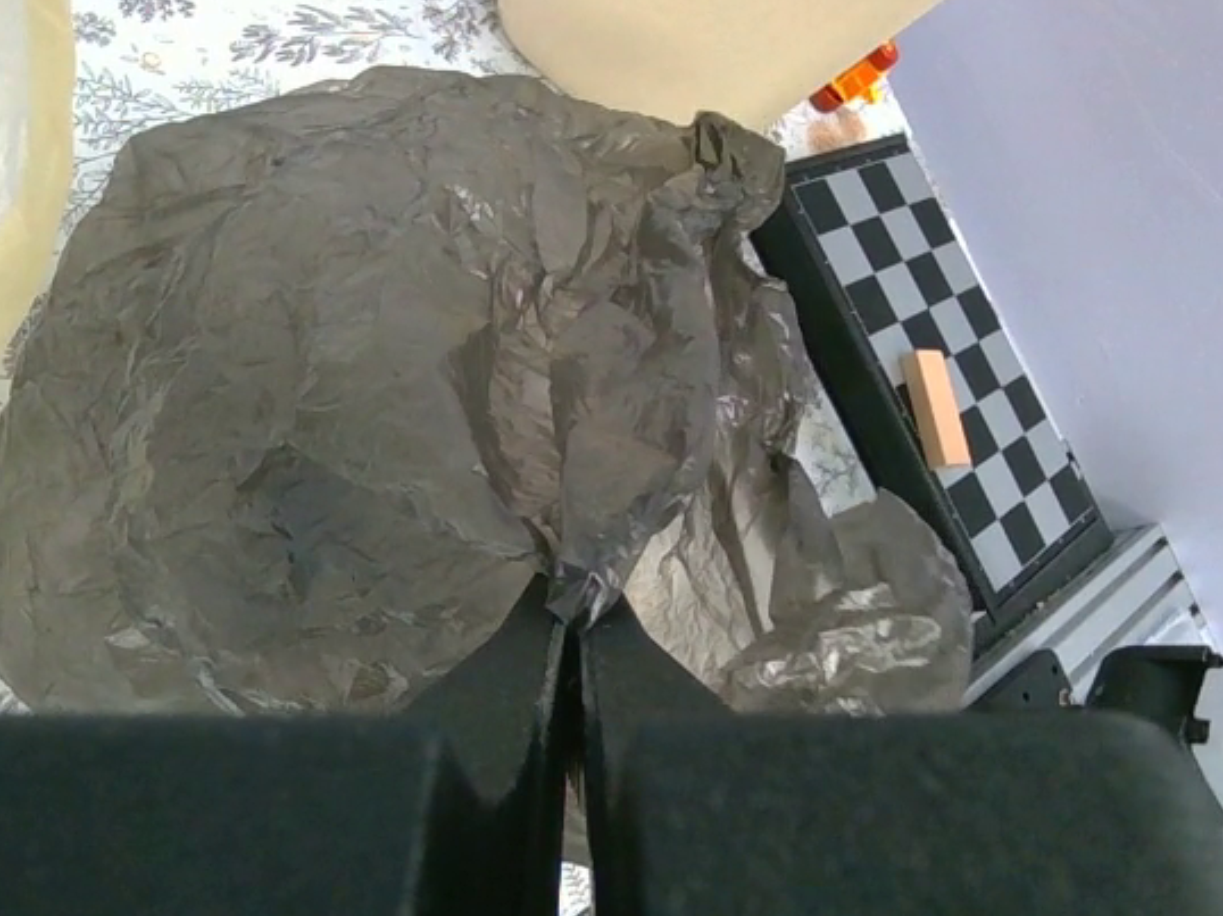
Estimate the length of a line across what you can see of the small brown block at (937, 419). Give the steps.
Real size: about 7.3 cm
Edge pixels: (920, 352), (949, 464)
Apparent size = sqrt((949 - 920)^2 + (464 - 352)^2) = 116 px
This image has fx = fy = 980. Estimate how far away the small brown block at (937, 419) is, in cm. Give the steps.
Depth = focal length * real size / apparent size = 980 * 7.3 / 116 = 61.7 cm
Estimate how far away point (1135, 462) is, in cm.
80.1
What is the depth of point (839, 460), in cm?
62.5
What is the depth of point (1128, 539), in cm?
78.1
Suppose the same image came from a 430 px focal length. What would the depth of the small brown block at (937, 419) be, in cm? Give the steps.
Depth = focal length * real size / apparent size = 430 * 7.3 / 116 = 27.1 cm
